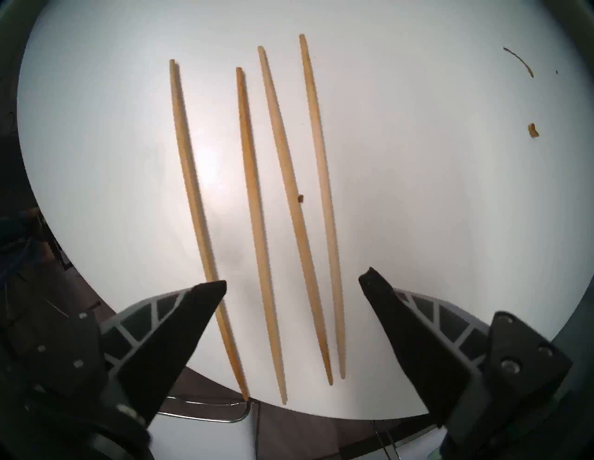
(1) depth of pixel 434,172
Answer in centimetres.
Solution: Around 14.4 centimetres
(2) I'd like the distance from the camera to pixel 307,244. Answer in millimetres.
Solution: Around 144 millimetres
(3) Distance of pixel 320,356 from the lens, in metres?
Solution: Around 0.164 metres
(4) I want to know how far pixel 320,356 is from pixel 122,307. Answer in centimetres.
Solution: Around 14.8 centimetres
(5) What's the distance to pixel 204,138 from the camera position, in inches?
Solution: Around 5.0 inches
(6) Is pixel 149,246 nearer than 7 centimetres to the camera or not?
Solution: No
